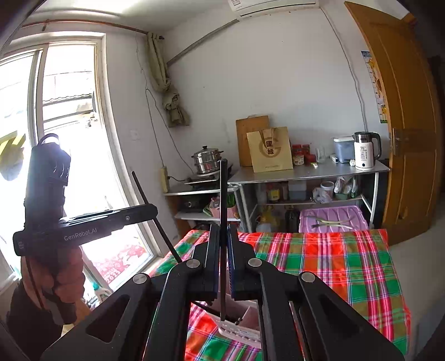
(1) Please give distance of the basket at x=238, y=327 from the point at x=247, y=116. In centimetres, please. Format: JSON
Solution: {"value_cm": 153.0}
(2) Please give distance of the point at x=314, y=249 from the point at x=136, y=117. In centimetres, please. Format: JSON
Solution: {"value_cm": 151.9}
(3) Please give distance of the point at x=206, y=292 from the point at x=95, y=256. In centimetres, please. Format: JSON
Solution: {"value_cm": 217.6}
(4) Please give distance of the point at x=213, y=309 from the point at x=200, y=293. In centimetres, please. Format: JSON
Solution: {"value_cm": 26.6}
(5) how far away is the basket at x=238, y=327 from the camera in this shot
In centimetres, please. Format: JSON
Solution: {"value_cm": 20.8}
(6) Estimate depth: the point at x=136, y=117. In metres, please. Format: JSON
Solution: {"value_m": 1.259}
